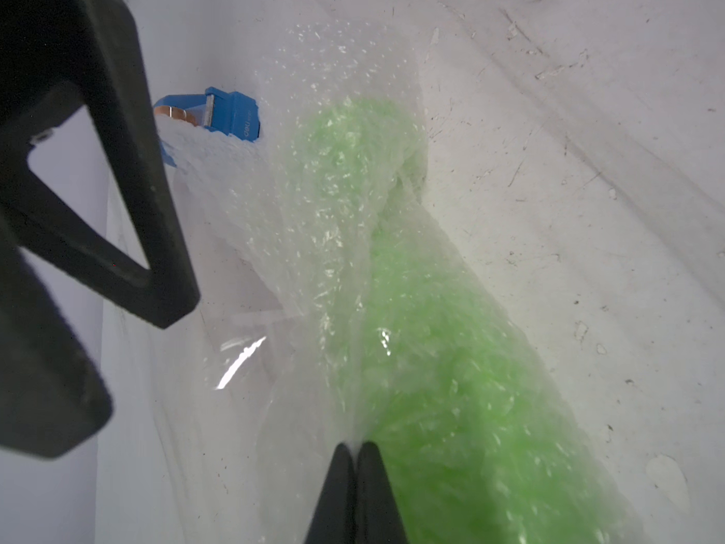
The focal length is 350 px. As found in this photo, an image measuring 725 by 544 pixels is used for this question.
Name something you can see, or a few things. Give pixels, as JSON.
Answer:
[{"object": "bubble wrap", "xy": [323, 201]}, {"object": "goblet", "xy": [452, 390]}]

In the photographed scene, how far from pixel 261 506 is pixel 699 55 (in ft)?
1.162

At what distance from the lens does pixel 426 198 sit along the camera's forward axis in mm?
206

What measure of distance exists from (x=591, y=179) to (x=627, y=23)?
0.219ft

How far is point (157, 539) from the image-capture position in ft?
1.197

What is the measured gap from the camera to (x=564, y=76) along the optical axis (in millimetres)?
168

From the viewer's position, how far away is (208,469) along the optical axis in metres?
0.321

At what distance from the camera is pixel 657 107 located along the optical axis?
145mm

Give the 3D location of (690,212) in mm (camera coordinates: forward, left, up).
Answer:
(136, -128, 22)

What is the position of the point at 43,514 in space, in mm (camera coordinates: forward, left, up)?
(427, 389, -276)

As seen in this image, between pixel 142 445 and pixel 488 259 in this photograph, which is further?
pixel 142 445

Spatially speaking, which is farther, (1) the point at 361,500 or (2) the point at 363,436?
(2) the point at 363,436

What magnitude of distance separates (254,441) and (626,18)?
13.28 inches

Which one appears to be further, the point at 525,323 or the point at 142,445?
the point at 142,445

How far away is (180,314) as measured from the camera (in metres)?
0.109

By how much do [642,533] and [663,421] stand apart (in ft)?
0.135

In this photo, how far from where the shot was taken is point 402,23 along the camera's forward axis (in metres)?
0.229

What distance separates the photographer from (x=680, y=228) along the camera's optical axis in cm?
13.7
